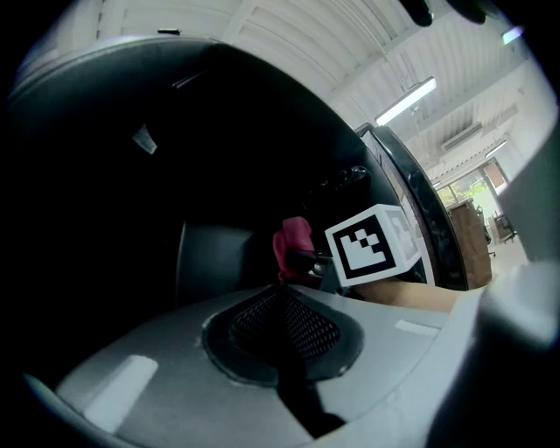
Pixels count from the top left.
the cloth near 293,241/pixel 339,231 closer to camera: pixel 339,231
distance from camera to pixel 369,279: 4 in
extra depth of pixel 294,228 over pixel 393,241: 6 in
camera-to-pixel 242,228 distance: 14 in
